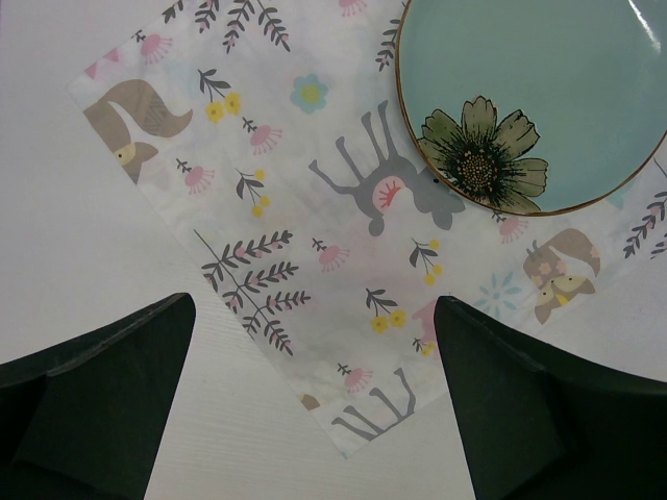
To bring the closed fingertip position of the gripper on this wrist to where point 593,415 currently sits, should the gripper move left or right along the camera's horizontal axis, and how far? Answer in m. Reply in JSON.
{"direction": "right", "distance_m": 0.045}

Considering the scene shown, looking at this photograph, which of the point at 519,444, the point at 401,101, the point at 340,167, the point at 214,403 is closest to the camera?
the point at 519,444

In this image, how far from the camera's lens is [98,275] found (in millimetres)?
308

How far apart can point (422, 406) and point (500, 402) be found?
0.253 metres

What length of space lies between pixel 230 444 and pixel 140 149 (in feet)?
0.791

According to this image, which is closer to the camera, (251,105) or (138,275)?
(251,105)

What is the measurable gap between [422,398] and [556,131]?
225 mm

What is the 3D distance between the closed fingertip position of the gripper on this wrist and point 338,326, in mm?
170

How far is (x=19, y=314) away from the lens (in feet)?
1.023

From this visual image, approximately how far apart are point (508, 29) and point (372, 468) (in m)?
0.350

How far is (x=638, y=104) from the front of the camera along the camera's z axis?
0.926ft

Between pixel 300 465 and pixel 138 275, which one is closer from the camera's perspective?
pixel 138 275

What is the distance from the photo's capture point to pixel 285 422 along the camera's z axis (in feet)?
1.079

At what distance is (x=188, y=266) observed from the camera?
1.006 ft

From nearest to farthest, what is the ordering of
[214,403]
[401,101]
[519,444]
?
[519,444] < [401,101] < [214,403]

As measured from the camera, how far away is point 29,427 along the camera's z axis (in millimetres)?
69

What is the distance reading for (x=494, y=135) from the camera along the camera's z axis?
28.8 cm

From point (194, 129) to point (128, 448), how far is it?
0.780ft

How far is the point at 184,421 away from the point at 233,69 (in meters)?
0.273

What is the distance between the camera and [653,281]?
0.314 m

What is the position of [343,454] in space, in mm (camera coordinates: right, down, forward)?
(12, 164, 334)

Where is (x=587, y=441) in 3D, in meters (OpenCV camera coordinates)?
(0.040, 0.028, 0.062)

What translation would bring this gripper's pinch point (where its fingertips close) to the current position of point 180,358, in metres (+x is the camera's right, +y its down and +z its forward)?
(-0.045, 0.018, -0.011)

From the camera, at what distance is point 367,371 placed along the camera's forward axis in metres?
0.321

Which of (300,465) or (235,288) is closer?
(235,288)

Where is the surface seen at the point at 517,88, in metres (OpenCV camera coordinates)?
(0.133, -0.119, 0.285)

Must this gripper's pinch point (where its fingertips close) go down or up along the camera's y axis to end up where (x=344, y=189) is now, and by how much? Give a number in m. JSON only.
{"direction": "up", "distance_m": 0.066}
